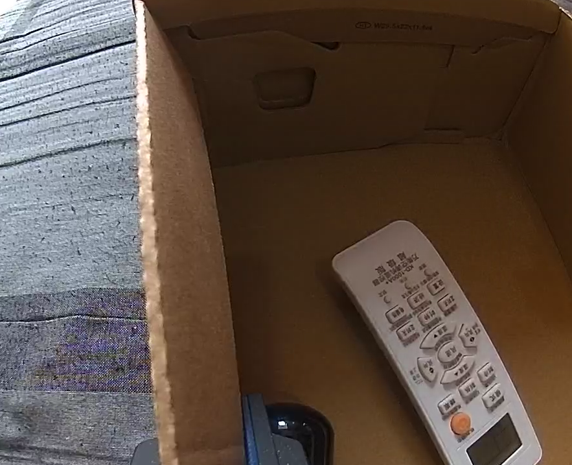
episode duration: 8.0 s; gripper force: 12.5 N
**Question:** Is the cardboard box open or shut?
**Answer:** Open

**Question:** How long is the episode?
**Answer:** The episode lasts 8.0 s.

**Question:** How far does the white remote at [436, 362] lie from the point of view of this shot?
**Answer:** 5.9 inches

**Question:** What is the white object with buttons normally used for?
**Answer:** It is a remote normally used to control an appliance from a distance.

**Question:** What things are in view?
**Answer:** A cardboard box, a white remote, grey fabric and part of a dark gripper

